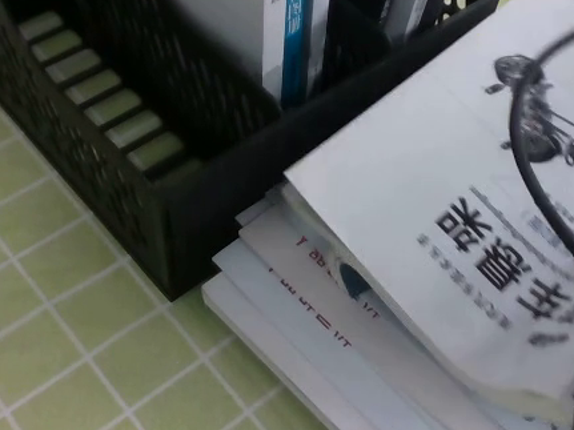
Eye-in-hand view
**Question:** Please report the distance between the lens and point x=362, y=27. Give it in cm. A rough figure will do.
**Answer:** The distance from the camera to point x=362, y=27 is 46 cm.

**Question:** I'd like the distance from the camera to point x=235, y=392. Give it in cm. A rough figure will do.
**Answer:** The range from the camera to point x=235, y=392 is 44 cm.

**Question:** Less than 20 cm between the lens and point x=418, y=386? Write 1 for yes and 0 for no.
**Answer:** 0

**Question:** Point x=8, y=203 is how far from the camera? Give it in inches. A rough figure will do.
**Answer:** Measured from the camera, point x=8, y=203 is 20 in away.

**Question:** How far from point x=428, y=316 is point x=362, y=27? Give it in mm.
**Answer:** Taking depth into account, point x=362, y=27 and point x=428, y=316 are 183 mm apart.

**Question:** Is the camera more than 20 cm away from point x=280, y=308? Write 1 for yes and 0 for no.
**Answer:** 1

